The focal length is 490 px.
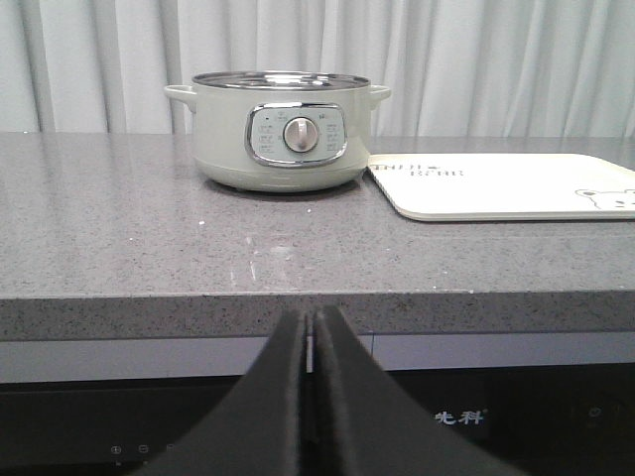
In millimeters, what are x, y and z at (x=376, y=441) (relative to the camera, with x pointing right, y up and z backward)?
(9, -30, -65)

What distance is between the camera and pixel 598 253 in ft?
1.57

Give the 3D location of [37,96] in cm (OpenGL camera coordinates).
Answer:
(-52.7, 23.7, -97.2)

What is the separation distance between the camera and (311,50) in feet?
3.16

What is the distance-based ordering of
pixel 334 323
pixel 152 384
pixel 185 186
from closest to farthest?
pixel 334 323
pixel 152 384
pixel 185 186

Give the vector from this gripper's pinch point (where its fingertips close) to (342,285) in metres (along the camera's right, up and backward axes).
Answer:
(0.031, -0.027, -0.290)

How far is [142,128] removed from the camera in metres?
0.98

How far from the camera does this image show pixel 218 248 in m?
0.47

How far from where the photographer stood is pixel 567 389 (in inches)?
18.28

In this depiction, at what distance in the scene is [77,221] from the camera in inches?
20.98

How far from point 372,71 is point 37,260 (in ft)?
2.40

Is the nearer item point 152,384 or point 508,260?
point 152,384

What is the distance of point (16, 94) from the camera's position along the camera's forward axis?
957 mm

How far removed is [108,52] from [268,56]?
306mm

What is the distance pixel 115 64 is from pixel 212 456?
1.01 metres

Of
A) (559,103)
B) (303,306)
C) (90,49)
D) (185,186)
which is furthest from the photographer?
(559,103)

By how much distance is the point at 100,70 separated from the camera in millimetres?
953

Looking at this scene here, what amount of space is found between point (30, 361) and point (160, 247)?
142mm

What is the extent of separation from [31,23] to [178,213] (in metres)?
0.63

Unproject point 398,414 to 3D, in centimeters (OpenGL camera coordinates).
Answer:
(1.4, -2.9, -7.3)

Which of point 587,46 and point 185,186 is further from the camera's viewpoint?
point 587,46

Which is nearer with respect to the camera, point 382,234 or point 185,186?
point 382,234

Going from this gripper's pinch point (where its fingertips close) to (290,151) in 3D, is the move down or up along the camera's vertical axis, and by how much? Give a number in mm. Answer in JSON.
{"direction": "up", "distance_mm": 107}

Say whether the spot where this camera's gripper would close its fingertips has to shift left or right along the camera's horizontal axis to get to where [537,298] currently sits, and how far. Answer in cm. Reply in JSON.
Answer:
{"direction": "right", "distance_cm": 19.3}

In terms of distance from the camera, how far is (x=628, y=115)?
104.1 cm

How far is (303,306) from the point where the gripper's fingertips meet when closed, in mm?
286

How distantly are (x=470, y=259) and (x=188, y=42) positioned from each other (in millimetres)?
699
